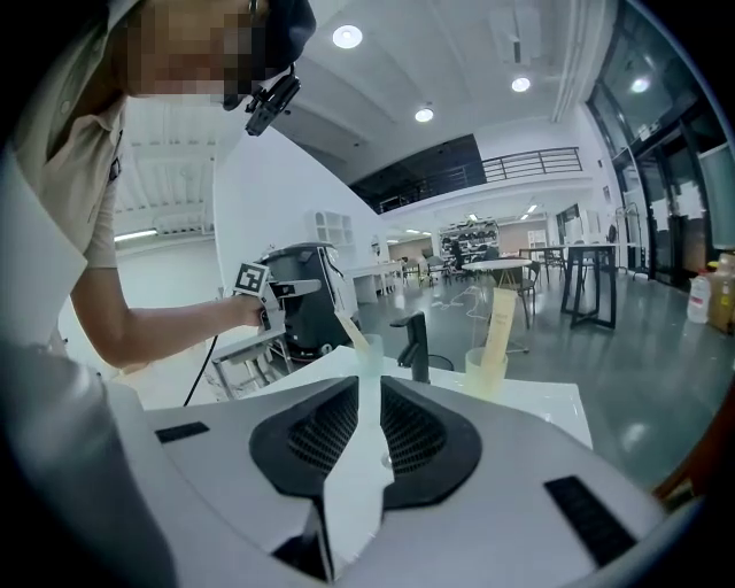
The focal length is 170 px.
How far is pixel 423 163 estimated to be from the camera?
578.8 cm

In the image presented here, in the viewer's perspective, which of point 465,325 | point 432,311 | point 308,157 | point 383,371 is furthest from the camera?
point 308,157

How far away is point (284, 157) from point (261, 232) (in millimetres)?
1573

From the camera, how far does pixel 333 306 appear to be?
1.654m

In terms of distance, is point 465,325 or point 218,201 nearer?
point 218,201

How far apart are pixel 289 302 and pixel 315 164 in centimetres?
381.1

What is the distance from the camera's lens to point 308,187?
2.832 m

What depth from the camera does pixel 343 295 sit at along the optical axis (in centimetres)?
179.3

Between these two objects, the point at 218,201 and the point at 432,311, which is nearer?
the point at 218,201

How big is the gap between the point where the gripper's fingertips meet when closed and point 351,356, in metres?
0.509

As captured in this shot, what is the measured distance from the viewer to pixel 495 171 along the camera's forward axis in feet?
13.398

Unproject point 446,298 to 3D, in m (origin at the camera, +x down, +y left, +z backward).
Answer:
(0.118, -1.372, -2.986)

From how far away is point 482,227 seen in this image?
470.7cm

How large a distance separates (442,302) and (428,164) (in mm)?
5982

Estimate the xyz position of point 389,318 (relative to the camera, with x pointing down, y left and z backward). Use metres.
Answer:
(0.385, -0.279, -2.425)

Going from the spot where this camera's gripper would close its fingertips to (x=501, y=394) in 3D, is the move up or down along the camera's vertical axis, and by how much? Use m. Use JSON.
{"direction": "down", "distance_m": 0.162}

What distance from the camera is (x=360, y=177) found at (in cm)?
677.3

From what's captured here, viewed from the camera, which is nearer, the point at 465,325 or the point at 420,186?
the point at 465,325

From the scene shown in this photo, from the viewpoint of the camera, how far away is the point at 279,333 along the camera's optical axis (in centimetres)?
101.3

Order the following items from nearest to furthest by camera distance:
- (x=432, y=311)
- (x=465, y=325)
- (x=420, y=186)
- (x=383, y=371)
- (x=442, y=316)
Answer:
(x=383, y=371) → (x=465, y=325) → (x=442, y=316) → (x=432, y=311) → (x=420, y=186)

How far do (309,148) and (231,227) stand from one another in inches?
241.57

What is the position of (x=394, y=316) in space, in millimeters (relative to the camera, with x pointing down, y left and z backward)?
(362, -353, -2489)

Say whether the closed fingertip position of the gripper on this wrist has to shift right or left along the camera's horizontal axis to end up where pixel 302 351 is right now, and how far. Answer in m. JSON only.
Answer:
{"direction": "left", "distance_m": 0.596}

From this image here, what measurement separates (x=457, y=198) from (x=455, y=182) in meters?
0.917

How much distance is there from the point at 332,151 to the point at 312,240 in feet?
18.335

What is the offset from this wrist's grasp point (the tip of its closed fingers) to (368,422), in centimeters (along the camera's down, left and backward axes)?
(22.1, -0.3, -20.7)

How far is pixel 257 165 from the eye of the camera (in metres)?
1.988
